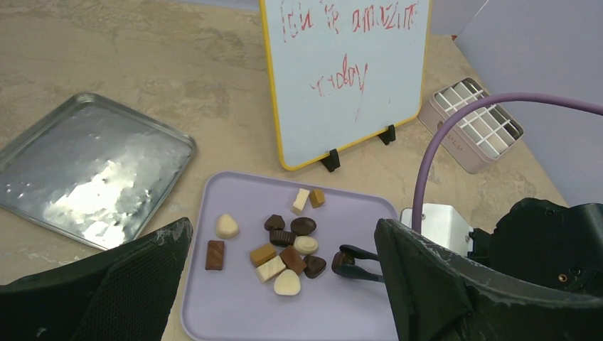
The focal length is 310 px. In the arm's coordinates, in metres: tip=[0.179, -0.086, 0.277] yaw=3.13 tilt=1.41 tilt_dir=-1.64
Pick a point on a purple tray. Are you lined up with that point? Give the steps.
Purple tray: at (235, 309)
Spot straight below the gripper: (231, 309)
Offset right in the image ~ 0.006 m
Offset up in the image ~ 0.001 m
Image right, in the arm's axes = (cos(yaw), sin(yaw)) = (cos(3.13), sin(3.13)) = (-1.000, 0.012)
Image up, in the arm's axes = (-sin(yaw), cos(yaw)) = (-0.012, -1.000)
Move = offset right * image right + offset up * image up = 0.006 * (-1.000, 0.012) + 0.001 * (-0.012, -1.000) = (-0.006, -0.001) m
New position = tip + move = (0.179, -0.086) + (-0.006, -0.001) = (0.173, -0.087) m
Length of the move = sqrt((-0.006)**2 + (-0.001)**2) = 0.006 m
Lined up (within 0.02 m)? 0.006 < 0.02, so yes
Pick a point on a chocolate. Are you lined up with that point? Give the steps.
Chocolate: at (302, 224)
Spot straight below the gripper: (231, 309)
Offset right in the image ~ 0.083 m
Offset up in the image ~ 0.112 m
Image right, in the arm's axes = (cos(yaw), sin(yaw)) = (cos(3.13), sin(3.13)) = (-1.000, 0.012)
Image up, in the arm's axes = (-sin(yaw), cos(yaw)) = (-0.012, -1.000)
Move = offset right * image right + offset up * image up = 0.083 * (-1.000, 0.012) + 0.112 * (-0.012, -1.000) = (-0.084, -0.111) m
New position = tip + move = (0.179, -0.086) + (-0.084, -0.111) = (0.095, -0.197) m
Length of the move = sqrt((-0.084)**2 + (-0.111)**2) = 0.139 m
Lined up (within 0.02 m)? 0.139 >= 0.02, so no
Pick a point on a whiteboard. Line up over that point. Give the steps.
Whiteboard: at (346, 45)
Spot straight below the gripper: (231, 309)
Offset right in the image ~ 0.106 m
Offset up in the image ~ 0.339 m
Image right, in the arm's axes = (cos(yaw), sin(yaw)) = (cos(3.13), sin(3.13)) = (-1.000, 0.012)
Image up, in the arm's axes = (-sin(yaw), cos(yaw)) = (-0.012, -1.000)
Move = offset right * image right + offset up * image up = 0.106 * (-1.000, 0.012) + 0.339 * (-0.012, -1.000) = (-0.110, -0.338) m
New position = tip + move = (0.179, -0.086) + (-0.110, -0.338) = (0.069, -0.424) m
Length of the move = sqrt((-0.110)**2 + (-0.338)**2) = 0.355 m
Lined up before the move (within 0.02 m)? 0.355 >= 0.02, so no
